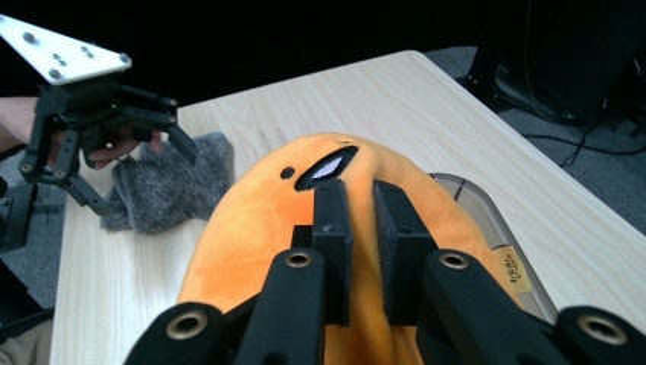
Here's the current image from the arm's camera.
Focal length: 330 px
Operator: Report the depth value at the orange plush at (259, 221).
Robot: 9.8 cm
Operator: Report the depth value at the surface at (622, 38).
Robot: 118.9 cm
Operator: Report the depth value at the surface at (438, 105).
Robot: 52.2 cm
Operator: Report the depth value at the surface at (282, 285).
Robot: 6.0 cm
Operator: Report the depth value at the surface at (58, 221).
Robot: 119.4 cm
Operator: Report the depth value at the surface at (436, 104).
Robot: 52.3 cm
